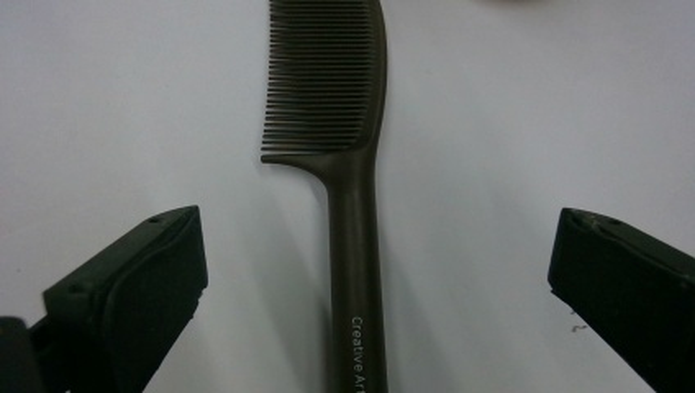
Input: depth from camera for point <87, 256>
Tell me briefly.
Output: Maybe 13.2 cm.
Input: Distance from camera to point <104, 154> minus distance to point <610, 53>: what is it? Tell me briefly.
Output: Looks like -4.2 cm.
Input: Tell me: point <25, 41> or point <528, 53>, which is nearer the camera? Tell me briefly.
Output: Looks like point <25, 41>.
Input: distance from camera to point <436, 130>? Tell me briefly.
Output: Roughly 16.0 cm from the viewpoint.
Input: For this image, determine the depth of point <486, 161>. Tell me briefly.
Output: Roughly 16.0 cm from the viewpoint.
